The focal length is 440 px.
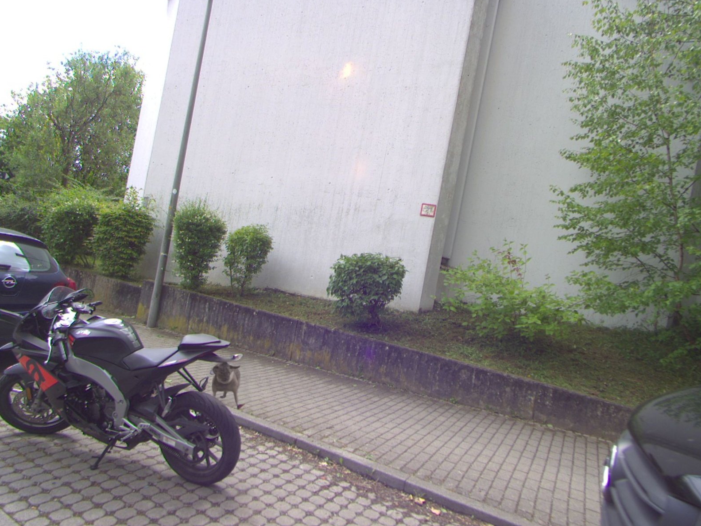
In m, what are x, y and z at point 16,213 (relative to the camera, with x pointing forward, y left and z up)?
(9.94, 7.62, 1.08)

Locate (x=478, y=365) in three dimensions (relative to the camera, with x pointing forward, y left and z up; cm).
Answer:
(557, -164, -127)

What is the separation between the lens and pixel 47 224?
9769 mm

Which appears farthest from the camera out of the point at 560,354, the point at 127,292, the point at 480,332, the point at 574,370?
the point at 127,292

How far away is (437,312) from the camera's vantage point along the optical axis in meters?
7.56

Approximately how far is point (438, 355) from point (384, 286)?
3.92ft

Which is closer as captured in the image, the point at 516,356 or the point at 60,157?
the point at 516,356

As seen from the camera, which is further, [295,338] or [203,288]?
[203,288]

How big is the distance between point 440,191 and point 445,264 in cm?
163

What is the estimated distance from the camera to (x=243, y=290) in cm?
807

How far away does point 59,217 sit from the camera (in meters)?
9.36

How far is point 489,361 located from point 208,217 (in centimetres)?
523

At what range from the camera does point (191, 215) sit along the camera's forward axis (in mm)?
7791

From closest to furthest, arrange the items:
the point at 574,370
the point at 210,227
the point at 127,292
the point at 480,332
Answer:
1. the point at 574,370
2. the point at 480,332
3. the point at 210,227
4. the point at 127,292

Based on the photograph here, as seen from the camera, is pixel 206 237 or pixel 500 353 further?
pixel 206 237

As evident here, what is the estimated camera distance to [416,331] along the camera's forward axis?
674 centimetres

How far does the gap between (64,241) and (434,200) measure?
8.04 metres

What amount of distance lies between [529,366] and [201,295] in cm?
531

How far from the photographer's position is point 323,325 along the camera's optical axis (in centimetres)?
665

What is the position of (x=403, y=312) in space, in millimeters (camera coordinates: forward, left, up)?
(7543, -914, -825)

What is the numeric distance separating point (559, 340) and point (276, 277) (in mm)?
5153

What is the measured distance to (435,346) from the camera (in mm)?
6233

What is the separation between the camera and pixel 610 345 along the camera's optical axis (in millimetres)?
6484
